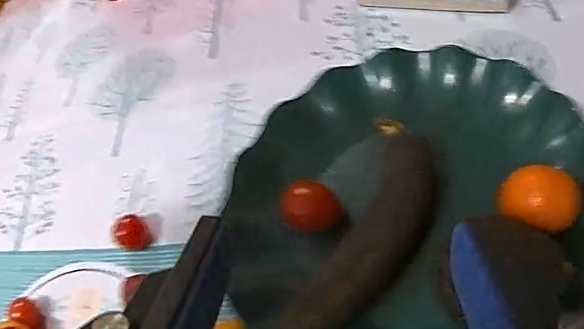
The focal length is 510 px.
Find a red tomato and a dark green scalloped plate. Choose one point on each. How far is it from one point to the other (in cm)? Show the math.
Red tomato: pixel (308, 203), depth ≈ 29.6 cm
Dark green scalloped plate: pixel (488, 117), depth ≈ 32.5 cm
Difference across the image ≈ 12.7 cm
Depth difference = 32.5 - 29.6 = 2.9 cm
Straight-line distance = sqrt(difference across the image^2 + depth difference^2) = sqrt(12.7^2 + 2.9^2) = 13.0 cm
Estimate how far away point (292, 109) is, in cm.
35.2
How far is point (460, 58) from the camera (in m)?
0.342
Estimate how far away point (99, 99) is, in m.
0.452
